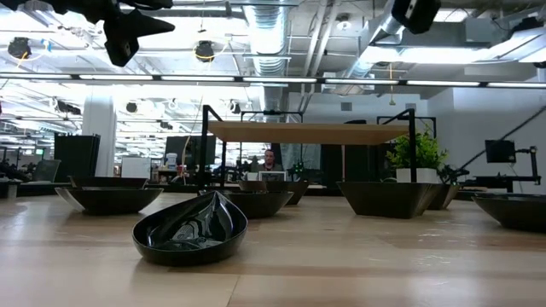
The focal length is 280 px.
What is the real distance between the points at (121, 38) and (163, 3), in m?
0.08
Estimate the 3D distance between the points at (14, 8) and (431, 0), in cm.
53.3
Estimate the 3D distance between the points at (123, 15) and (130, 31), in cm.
3.9
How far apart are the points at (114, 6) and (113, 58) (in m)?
0.07
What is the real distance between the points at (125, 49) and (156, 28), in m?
0.09
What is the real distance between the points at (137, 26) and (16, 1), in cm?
15.9
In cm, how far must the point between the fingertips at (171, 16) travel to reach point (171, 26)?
1.5
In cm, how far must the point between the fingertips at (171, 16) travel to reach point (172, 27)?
1.5
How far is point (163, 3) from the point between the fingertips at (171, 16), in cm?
2.2
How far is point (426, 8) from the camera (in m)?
0.33
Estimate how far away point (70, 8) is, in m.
0.35
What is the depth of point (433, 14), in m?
0.34
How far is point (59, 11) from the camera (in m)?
0.35
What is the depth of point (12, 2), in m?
0.36
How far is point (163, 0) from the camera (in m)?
0.34
